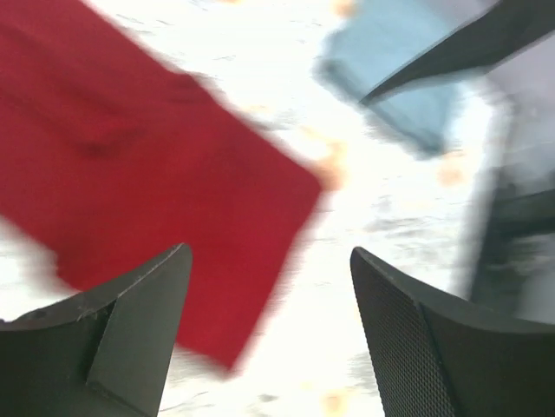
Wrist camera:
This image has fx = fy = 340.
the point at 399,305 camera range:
91 mm
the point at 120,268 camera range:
292 mm
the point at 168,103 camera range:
353 mm
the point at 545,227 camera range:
483 mm
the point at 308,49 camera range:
460 mm
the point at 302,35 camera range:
463 mm
